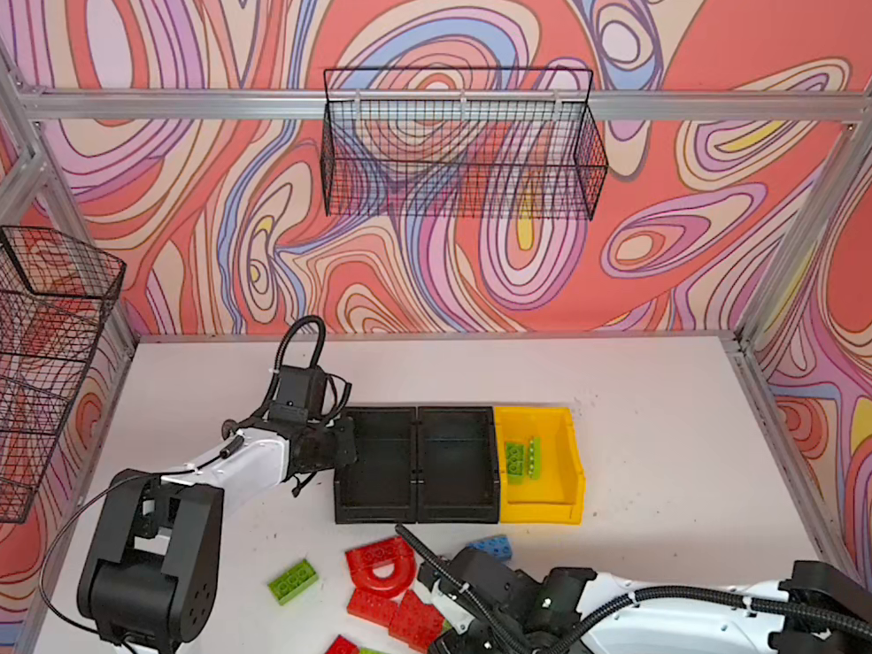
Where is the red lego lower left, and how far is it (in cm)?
(341, 653), 83.9 cm
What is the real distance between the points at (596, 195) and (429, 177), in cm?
30.4
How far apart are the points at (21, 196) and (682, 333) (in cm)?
115.1
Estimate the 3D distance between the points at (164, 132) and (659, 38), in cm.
72.5
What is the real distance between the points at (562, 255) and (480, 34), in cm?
40.4
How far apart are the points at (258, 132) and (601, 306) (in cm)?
68.6
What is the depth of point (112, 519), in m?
0.525
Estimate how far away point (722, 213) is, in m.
1.097
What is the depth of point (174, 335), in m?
1.271
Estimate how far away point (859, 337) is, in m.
0.973
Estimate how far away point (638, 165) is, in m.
1.042
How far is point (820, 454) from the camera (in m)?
1.070
